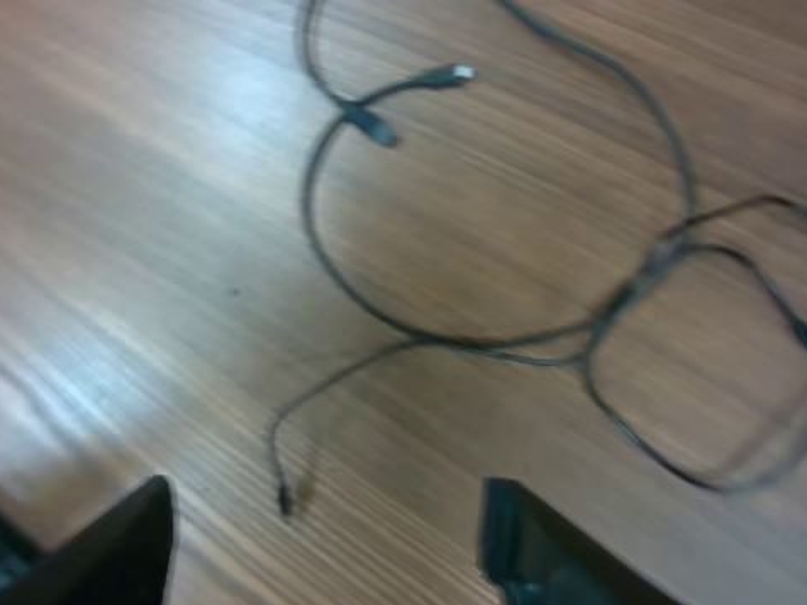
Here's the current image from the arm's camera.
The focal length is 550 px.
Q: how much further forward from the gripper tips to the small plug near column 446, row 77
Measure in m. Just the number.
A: 0.330
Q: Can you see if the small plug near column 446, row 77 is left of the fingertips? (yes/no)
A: No
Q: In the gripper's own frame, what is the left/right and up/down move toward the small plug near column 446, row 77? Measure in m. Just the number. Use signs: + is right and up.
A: 0.072, 0.057
